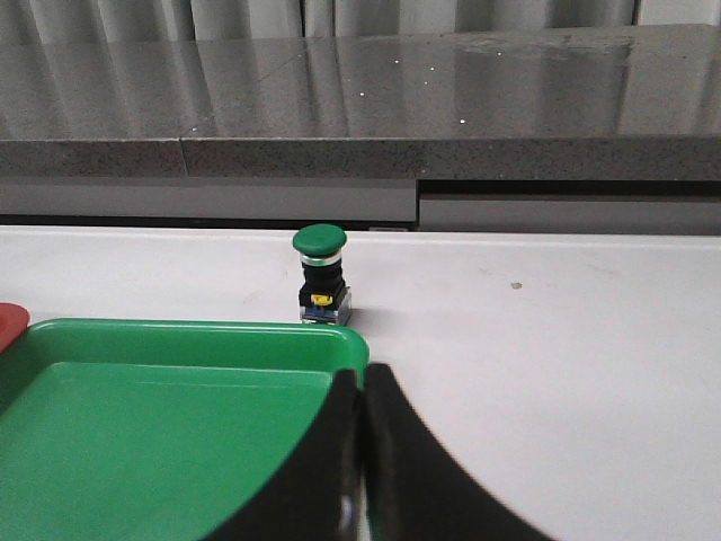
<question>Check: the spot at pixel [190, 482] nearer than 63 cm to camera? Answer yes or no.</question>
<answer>Yes</answer>
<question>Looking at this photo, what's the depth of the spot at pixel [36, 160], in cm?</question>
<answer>Roughly 56 cm</answer>
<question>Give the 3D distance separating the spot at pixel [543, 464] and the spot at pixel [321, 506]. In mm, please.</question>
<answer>Roughly 273 mm</answer>
